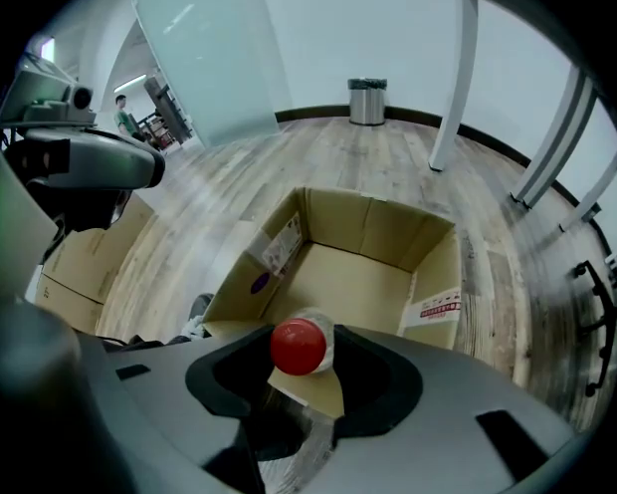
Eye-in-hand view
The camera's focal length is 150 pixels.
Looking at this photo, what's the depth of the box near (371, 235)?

Estimated at 10.9 inches.

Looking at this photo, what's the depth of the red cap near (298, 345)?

Estimated at 3.1 inches.

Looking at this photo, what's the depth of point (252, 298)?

Estimated at 10.2 inches.

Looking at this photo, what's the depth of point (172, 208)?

Estimated at 27.1 inches.

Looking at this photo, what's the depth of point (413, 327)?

Estimated at 7.9 inches.

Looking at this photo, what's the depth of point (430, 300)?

Estimated at 7.4 inches.

